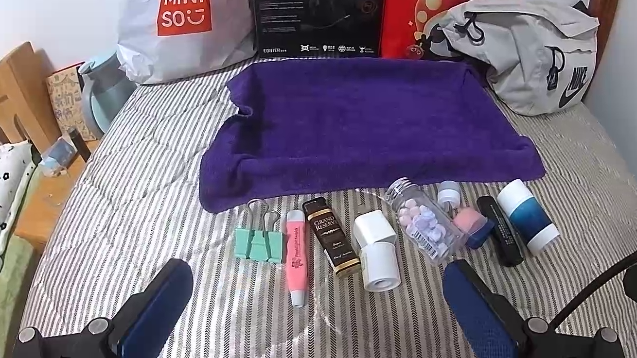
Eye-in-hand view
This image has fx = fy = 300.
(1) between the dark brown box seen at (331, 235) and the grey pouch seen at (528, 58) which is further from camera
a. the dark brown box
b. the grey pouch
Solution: b
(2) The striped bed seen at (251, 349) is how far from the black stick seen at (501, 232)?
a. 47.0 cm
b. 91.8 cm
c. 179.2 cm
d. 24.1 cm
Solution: d
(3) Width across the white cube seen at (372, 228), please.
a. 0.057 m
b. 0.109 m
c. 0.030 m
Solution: c
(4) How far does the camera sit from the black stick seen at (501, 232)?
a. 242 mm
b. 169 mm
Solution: a
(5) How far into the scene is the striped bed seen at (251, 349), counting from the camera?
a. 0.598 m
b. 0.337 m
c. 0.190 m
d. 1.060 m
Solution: c
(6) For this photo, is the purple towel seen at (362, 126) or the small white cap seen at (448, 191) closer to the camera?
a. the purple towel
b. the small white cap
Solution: b
